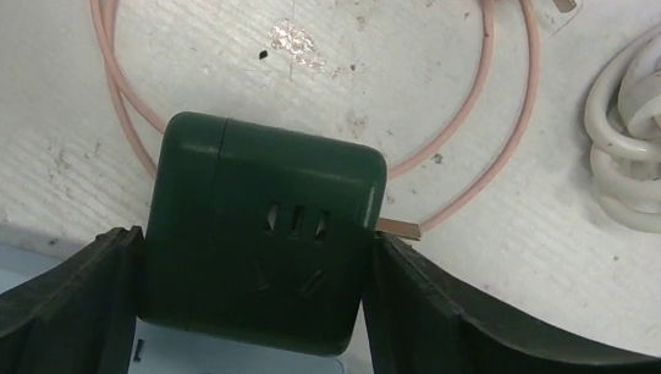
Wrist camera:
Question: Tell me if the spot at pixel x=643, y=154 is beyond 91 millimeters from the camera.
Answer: yes

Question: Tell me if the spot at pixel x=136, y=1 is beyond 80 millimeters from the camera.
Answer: yes

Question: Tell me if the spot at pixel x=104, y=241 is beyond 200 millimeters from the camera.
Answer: no

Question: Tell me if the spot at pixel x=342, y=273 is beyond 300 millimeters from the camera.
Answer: no

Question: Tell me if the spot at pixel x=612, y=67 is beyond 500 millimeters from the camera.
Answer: no

